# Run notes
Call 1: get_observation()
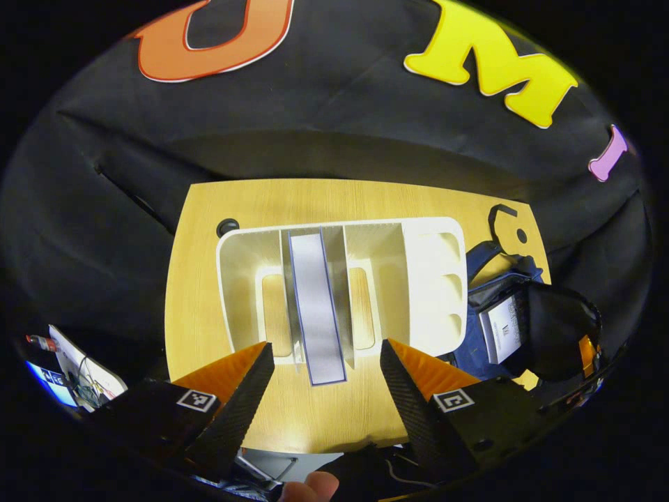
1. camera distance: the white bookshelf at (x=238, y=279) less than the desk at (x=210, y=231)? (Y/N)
Y
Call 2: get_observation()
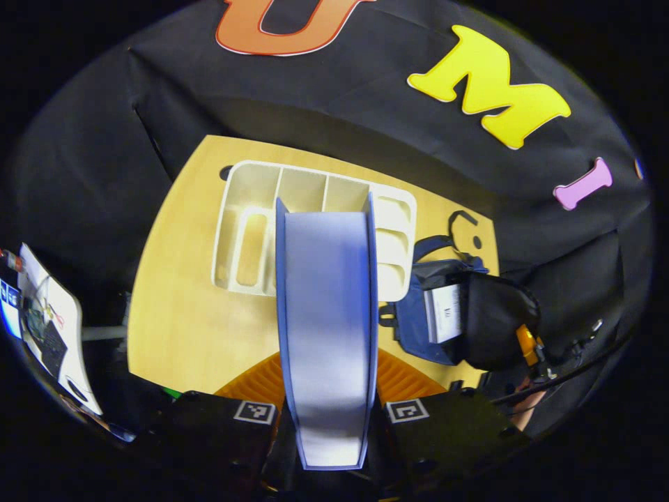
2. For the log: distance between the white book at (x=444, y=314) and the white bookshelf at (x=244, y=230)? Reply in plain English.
It comes to 54.8 cm.
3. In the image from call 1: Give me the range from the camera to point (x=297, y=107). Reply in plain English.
Approximately 28.8 cm.
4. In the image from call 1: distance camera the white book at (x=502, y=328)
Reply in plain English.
The white book at (x=502, y=328) sits about 37.6 cm away.
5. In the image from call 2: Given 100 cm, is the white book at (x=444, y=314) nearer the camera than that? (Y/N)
Y
